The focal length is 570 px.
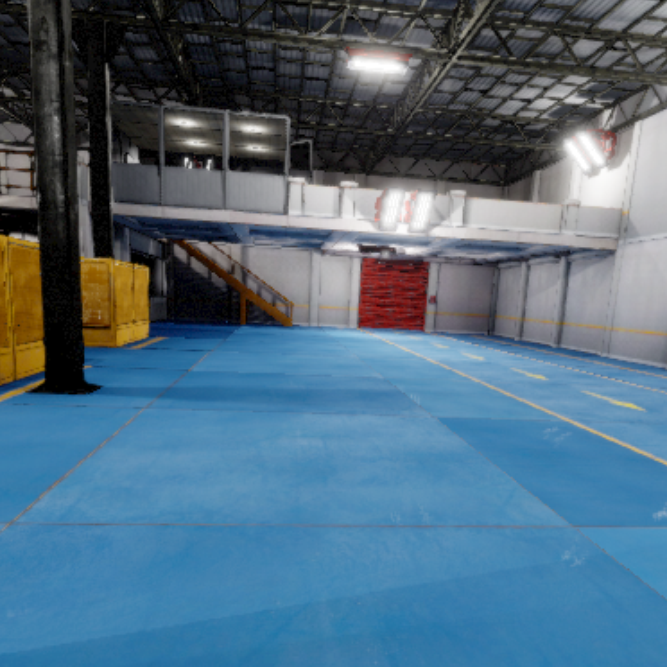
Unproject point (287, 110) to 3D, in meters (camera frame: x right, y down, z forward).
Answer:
(-1.73, -8.37, 23.71)

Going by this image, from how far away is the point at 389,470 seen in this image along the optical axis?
17.6 ft

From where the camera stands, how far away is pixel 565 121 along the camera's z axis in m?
24.8

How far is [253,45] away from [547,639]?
20171 mm

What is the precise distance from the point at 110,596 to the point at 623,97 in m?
24.0

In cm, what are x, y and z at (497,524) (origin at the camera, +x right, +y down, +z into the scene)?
(123, 144, 410)

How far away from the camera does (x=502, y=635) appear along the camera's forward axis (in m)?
2.64

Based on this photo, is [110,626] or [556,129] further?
[556,129]

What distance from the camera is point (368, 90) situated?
22.8 meters

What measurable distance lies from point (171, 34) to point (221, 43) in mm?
2524

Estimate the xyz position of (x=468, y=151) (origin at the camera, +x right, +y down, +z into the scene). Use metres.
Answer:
(6.89, -8.92, 30.53)

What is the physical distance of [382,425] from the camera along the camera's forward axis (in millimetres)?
7338

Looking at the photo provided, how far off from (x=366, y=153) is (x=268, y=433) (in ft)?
88.6

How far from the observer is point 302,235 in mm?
23334

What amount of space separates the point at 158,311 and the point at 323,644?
91.1 ft

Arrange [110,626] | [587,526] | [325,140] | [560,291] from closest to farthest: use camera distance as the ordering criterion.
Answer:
[110,626]
[587,526]
[560,291]
[325,140]

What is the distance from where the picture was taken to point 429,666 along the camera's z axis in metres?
2.37

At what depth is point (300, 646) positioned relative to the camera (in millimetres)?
2485

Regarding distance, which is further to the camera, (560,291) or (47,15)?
(560,291)

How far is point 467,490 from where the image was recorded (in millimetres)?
4868

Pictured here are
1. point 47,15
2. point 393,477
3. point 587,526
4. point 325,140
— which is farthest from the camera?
point 325,140

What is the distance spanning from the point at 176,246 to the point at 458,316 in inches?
617

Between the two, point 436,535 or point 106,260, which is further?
point 106,260
